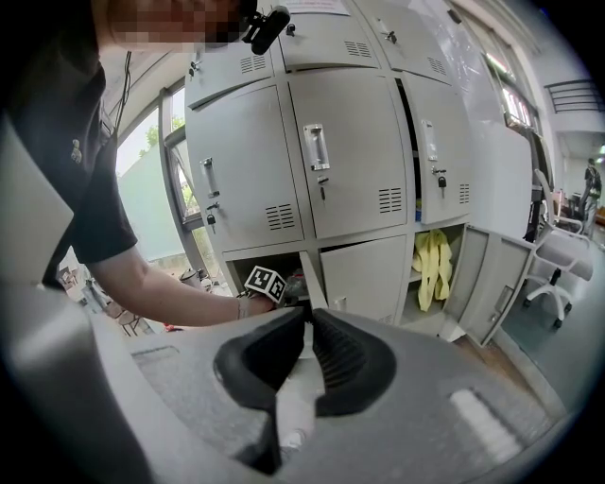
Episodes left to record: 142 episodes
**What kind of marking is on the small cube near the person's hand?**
The cube has black and white square marker patterns on its faces.

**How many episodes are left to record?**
There are 142 episodes left to record.

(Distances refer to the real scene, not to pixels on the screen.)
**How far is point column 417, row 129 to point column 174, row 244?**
Approx. 79.5 inches.

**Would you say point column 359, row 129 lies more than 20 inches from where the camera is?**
No.

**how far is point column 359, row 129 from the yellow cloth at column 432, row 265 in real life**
Approx. 22.4 inches.

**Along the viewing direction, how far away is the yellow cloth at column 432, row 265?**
Approx. 18.4 inches.

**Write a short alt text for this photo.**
A fisheye view past a gripper's black jaws shows a person in a dark shirt reaching towards a bank of metal lockers.

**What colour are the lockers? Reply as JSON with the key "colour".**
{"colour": "grey"}

